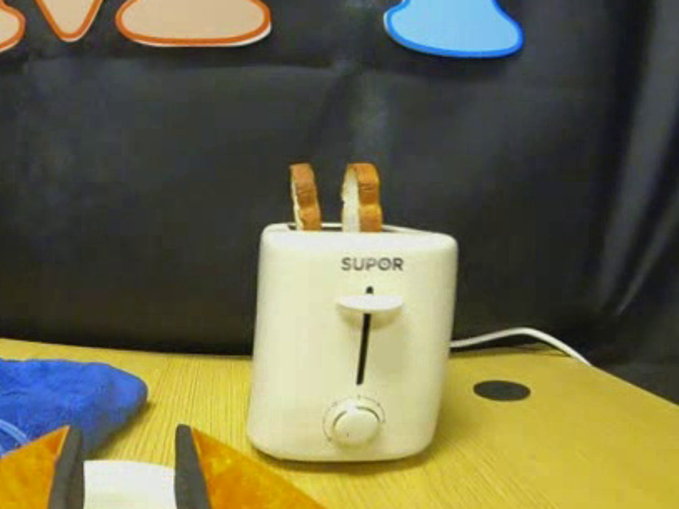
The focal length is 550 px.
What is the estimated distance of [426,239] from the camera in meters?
0.324

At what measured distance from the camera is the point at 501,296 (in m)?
0.603

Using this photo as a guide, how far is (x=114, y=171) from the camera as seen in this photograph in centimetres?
49.0

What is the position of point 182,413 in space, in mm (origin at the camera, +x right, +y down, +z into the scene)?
(-122, 153, 414)

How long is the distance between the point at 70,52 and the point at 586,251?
0.633 meters

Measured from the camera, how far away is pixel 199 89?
0.490 meters

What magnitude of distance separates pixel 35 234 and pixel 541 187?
56.5cm

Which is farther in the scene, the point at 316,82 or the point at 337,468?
the point at 316,82

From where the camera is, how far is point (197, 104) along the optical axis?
49.3 cm

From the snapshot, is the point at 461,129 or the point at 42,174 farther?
the point at 461,129

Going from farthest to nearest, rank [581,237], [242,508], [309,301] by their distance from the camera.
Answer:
1. [581,237]
2. [309,301]
3. [242,508]

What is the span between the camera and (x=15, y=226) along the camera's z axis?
48.4cm

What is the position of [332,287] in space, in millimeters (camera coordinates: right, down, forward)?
(-3, 22, 315)

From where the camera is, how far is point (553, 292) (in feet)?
2.000

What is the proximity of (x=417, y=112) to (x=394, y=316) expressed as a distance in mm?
308

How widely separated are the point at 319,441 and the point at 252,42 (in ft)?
1.369

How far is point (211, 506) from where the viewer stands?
98 mm

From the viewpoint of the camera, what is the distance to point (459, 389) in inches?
19.88

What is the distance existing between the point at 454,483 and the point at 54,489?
11.38 inches

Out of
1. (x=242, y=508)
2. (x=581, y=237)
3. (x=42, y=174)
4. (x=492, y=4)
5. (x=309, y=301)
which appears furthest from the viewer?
(x=581, y=237)

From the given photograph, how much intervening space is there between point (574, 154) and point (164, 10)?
48.8 centimetres

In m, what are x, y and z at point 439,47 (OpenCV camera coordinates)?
(0.124, -0.241, 0.532)

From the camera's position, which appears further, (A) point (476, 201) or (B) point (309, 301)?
(A) point (476, 201)
